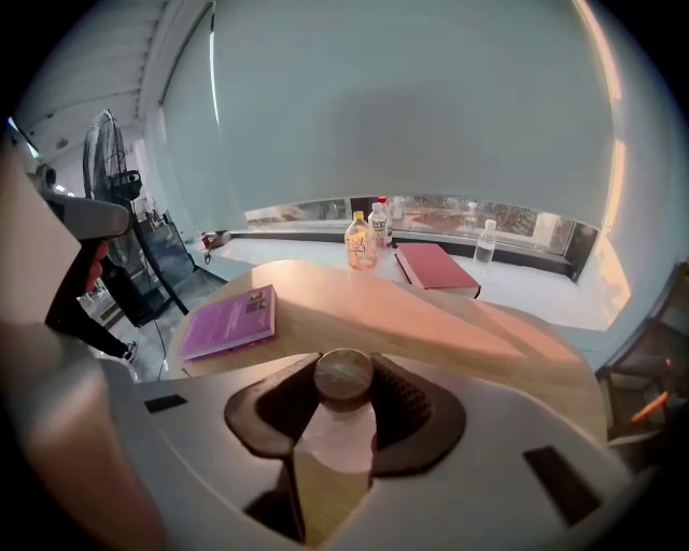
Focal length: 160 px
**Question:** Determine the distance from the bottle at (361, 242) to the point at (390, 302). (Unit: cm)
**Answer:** 22.9 centimeters

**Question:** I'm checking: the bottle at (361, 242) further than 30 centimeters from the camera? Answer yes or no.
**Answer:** Yes

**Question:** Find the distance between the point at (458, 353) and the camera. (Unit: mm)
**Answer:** 216 millimeters

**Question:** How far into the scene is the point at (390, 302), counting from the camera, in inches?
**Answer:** 13.5 inches

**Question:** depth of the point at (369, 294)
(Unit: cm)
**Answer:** 37.6 centimeters

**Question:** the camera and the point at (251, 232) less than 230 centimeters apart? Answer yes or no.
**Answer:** Yes

